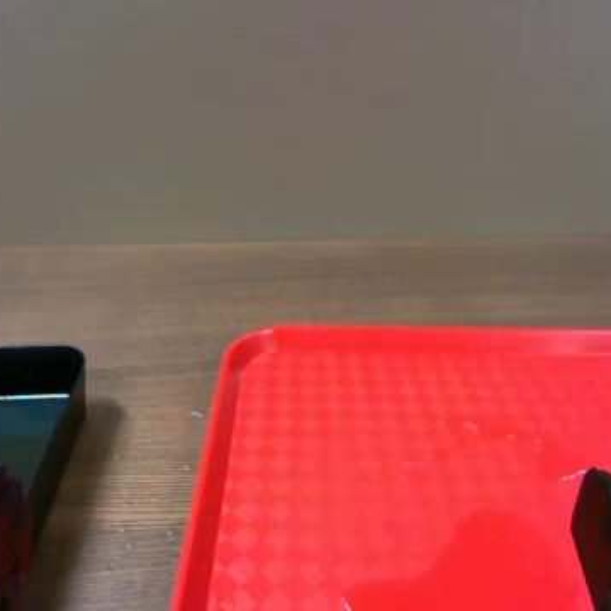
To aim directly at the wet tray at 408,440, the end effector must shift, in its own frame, down.
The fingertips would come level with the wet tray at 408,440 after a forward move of 8 inches.
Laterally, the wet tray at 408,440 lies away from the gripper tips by 3 inches right.
